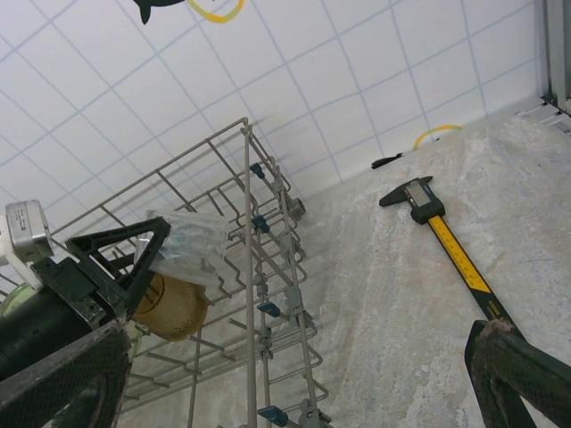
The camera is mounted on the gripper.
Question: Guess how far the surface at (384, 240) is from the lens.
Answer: Estimated at 415 millimetres.

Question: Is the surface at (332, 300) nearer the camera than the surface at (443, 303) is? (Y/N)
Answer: N

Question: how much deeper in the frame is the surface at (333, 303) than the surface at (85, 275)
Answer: I'd say 136 millimetres.

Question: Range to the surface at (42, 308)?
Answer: 240 millimetres from the camera.

